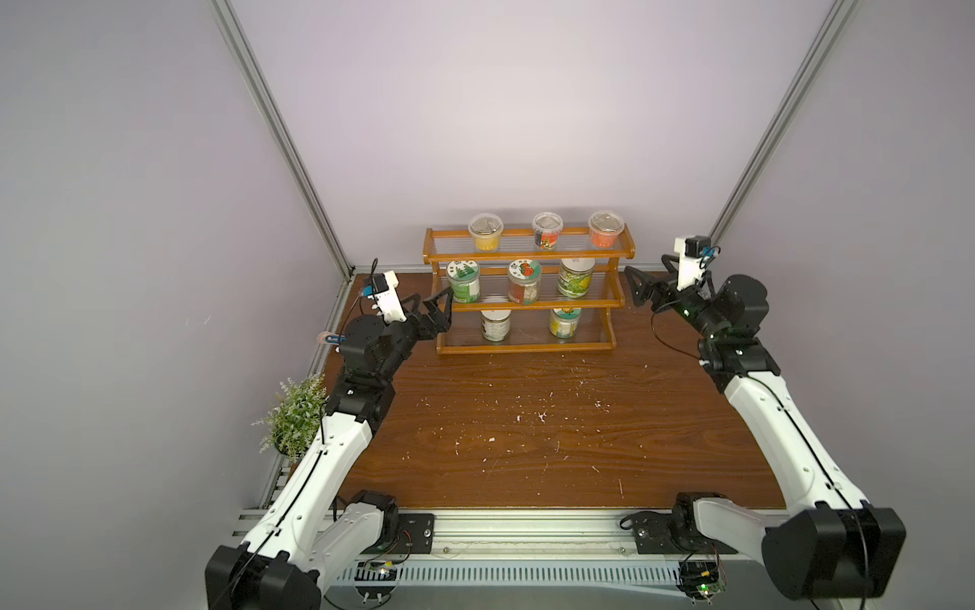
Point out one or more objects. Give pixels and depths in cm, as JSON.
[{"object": "strawberry lid seed jar", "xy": [524, 274], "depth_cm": 88.7}, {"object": "red seed cup", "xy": [547, 225], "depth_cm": 84.1}, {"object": "yellow seed cup", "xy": [485, 228], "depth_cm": 83.7}, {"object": "teal-lid jar", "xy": [563, 323], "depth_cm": 100.0}, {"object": "small green potted plant", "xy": [297, 400], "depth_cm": 75.7}, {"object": "white-lid jar", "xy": [495, 323], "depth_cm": 97.7}]
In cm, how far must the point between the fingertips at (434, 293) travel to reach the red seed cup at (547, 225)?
30.5
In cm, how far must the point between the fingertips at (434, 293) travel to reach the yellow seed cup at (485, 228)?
20.8
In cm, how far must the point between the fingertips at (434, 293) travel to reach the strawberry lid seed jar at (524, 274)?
25.0
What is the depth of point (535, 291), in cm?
91.0
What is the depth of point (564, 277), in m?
0.916
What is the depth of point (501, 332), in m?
1.005
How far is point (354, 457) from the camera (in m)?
0.513
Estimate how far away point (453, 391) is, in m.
0.963
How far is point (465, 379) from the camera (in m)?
0.979
